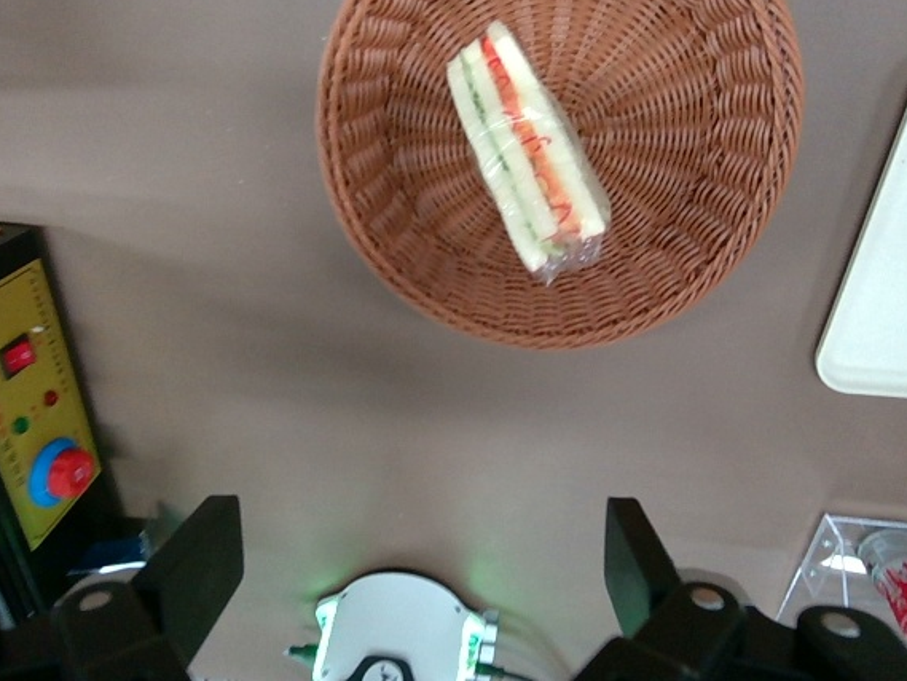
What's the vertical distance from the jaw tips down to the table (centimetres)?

32.0

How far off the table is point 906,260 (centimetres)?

0.0

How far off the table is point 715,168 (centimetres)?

2.1

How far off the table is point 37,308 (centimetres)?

3.5

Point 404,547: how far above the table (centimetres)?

0.0

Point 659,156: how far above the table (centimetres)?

1.6

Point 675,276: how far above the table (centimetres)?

4.2

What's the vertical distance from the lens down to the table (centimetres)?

43.7

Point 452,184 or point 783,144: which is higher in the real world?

point 783,144

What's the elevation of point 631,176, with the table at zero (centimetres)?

1.6

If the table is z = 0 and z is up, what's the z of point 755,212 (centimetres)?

5.7

